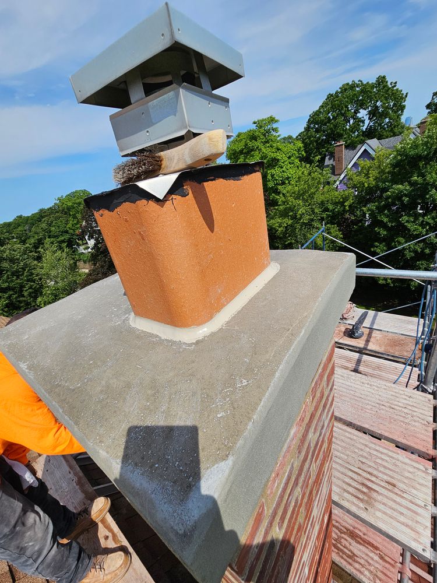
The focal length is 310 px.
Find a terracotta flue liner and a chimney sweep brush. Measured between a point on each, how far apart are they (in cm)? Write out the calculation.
Terracotta flue liner: pixel (187, 242), depth ≈ 64.3 cm
Chimney sweep brush: pixel (172, 158), depth ≈ 66.2 cm
Difference in the image plane ≈ 18.6 cm
Depth difference = 66.2 - 64.3 = 1.9 cm
Straight-line distance = √(difference in the image plane² + depth difference²) = √(18.6² + 1.9²) = 18.7 cm
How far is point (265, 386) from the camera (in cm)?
55.2
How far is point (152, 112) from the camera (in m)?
0.711
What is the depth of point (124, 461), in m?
0.506
